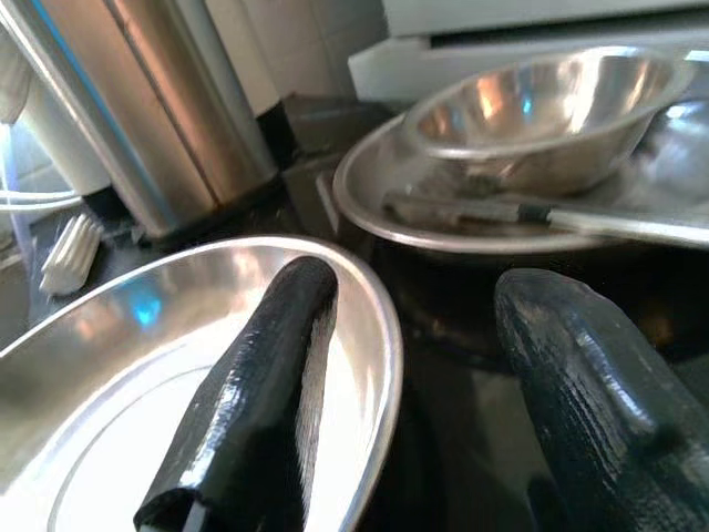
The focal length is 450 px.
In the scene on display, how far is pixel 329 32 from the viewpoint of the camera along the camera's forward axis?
62.5 centimetres

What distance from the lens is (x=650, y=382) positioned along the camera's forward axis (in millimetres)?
58

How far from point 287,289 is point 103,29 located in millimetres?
261

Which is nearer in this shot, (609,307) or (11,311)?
(609,307)

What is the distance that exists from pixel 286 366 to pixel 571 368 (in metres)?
0.042

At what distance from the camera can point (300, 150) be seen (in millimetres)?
405

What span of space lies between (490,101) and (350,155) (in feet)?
0.279

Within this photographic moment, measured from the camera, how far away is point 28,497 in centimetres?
16.3

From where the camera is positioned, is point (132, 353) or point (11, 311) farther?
point (11, 311)

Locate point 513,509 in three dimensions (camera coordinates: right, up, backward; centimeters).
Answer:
(4.3, -6.9, -12.0)

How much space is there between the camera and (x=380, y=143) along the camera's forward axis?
27.5 centimetres

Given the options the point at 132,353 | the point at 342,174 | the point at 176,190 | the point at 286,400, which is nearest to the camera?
the point at 286,400

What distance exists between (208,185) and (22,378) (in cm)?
17.2

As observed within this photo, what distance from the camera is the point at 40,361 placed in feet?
0.620

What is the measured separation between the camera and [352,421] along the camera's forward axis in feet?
0.466

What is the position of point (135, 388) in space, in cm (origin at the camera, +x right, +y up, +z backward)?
(-9.7, -5.7, -19.3)

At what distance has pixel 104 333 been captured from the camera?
0.656 ft

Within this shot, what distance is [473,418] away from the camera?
0.146 meters

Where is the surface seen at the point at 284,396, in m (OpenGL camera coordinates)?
(-0.010, -0.019, -0.060)

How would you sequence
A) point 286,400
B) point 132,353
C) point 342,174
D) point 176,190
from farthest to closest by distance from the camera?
point 176,190 > point 342,174 > point 132,353 > point 286,400

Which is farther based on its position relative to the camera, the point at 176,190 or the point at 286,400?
the point at 176,190

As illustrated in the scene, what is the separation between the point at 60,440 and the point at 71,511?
0.117ft
